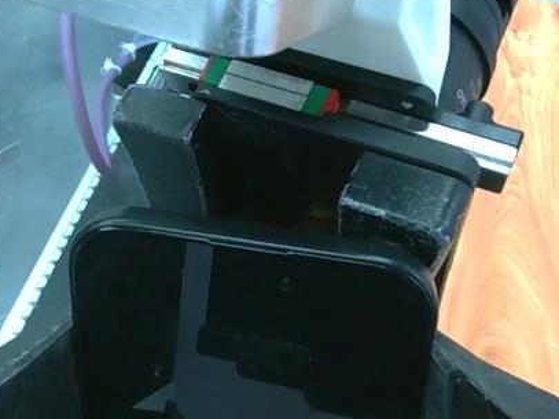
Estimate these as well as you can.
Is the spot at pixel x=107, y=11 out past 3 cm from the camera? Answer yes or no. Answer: yes
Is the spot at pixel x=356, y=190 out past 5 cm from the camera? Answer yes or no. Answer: yes
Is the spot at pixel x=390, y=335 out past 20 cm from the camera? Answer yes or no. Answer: no
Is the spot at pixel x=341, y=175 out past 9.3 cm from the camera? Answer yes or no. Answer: yes
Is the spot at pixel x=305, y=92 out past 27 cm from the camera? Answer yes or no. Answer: no
